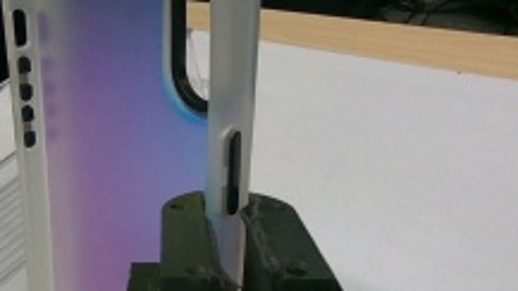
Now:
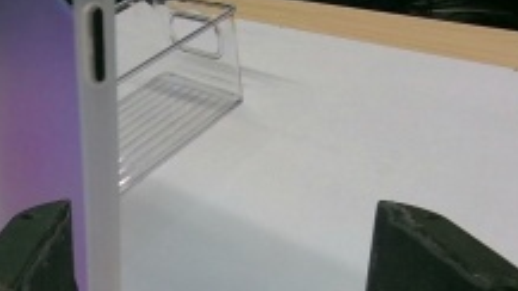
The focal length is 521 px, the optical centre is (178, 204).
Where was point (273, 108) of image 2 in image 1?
hidden
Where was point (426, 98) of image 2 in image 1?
[375, 105]
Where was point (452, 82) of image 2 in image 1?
[401, 88]
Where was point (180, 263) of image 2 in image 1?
hidden
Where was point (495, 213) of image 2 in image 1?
[428, 213]
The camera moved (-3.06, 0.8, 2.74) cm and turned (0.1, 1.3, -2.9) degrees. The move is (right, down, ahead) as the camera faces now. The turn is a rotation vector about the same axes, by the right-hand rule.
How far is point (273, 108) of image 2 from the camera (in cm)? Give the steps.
In image 1: hidden, so can't triangulate
Estimated depth ≈ 38.1 cm
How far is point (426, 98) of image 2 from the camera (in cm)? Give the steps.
In image 1: (375, 105)
Lens distortion: small
With the camera's turn undone = (375, 105) rotated by (-0.1, -1.3, 2.9) degrees = (366, 116)
Shift in x = 366 - 426 = -60 px
Pixels from centre = 366 - 178 = 188 px
Depth = (focal length × move right - pixels from centre × move ahead) / shift = (521 × (-3.06) - 188 × 2.74) / (-60) = (-1594.26 - 515.12) / (-60) = -2109.38 / (-60) = 35.2 cm
